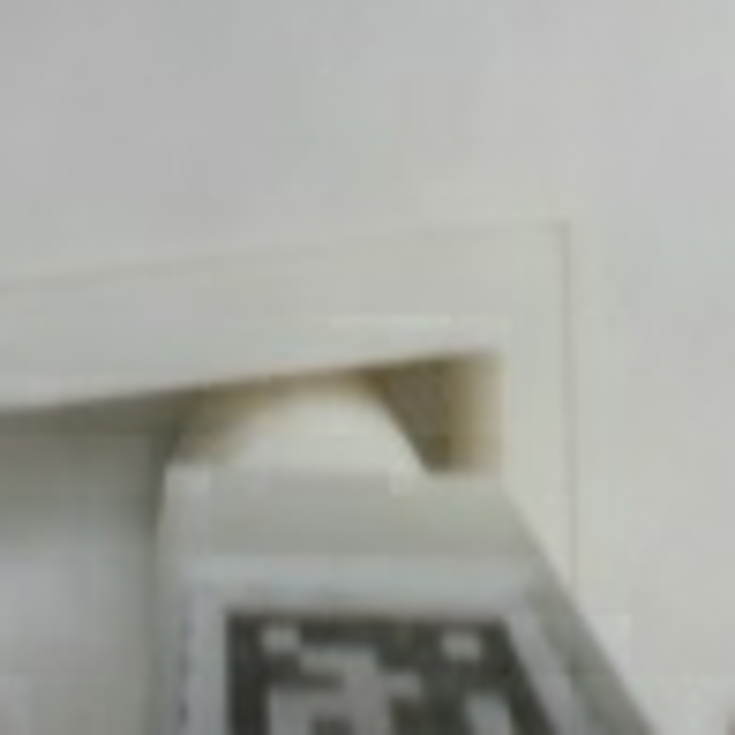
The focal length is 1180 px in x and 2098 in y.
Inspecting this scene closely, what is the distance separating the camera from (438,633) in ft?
0.275

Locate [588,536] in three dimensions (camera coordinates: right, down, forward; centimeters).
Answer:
(2.2, 0.9, 11.9)

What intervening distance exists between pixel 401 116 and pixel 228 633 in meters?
0.042

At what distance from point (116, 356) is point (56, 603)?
3.3 cm

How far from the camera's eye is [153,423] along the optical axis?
0.136 m

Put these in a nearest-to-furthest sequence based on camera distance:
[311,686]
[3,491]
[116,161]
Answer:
1. [311,686]
2. [116,161]
3. [3,491]

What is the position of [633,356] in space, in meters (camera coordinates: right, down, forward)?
(0.026, -0.001, 0.118)

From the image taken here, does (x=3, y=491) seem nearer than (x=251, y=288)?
No

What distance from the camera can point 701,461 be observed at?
120mm

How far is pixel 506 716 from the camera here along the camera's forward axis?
74 millimetres

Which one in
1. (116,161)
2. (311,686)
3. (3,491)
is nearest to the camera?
(311,686)

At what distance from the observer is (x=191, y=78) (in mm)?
108

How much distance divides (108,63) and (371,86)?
2.5cm

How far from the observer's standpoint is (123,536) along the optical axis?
13.6 cm

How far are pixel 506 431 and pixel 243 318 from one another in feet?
0.086

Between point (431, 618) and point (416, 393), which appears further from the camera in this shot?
point (416, 393)

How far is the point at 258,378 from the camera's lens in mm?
121

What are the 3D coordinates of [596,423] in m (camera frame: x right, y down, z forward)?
(0.022, 0.003, 0.118)

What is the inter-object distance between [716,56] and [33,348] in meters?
0.067

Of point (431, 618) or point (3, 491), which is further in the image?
point (3, 491)

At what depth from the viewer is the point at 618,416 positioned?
0.389 ft

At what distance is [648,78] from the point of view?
4.55 inches
